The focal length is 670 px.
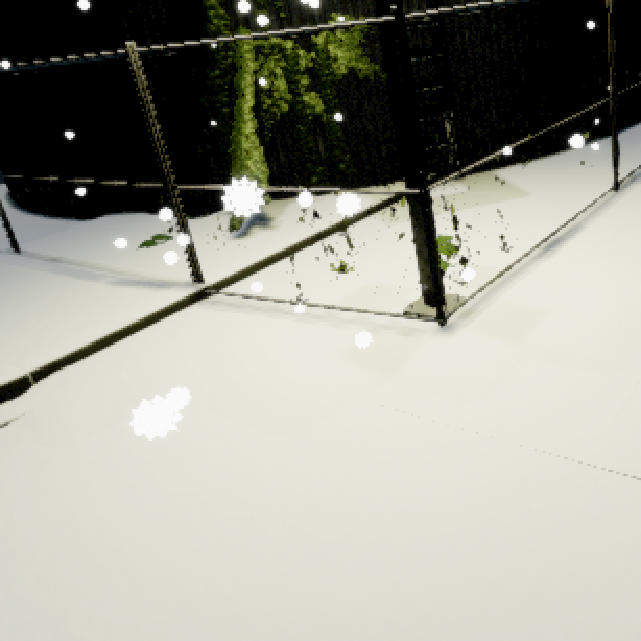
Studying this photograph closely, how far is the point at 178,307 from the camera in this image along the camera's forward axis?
881cm

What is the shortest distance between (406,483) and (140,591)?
184 cm

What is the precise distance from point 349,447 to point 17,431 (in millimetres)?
3422

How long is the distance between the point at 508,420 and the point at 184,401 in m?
2.55

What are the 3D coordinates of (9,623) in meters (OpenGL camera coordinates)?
(-1.86, -1.87, -4.86)

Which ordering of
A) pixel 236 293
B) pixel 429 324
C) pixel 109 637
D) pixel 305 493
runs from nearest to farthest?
pixel 109 637 → pixel 305 493 → pixel 429 324 → pixel 236 293

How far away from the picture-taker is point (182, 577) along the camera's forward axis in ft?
15.7

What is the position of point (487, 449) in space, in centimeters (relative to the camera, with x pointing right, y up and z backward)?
(132, -100, -512)

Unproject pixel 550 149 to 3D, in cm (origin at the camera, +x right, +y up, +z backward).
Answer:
(461, 342, -1251)

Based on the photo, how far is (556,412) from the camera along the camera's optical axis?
5.33 metres

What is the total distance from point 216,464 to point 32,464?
175 centimetres

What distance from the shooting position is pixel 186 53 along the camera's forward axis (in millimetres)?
11654

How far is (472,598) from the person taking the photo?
3.98 m

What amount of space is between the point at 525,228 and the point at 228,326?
167 inches

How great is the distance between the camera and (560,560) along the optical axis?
4.02 metres

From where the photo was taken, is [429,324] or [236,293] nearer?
[429,324]

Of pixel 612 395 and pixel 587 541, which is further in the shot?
pixel 612 395

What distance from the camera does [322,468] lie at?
5443 mm

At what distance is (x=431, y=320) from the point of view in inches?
273

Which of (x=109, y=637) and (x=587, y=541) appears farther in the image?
(x=109, y=637)

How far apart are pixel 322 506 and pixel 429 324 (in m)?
2.57

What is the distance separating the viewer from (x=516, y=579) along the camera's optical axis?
400 cm

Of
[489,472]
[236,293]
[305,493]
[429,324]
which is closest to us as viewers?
[489,472]
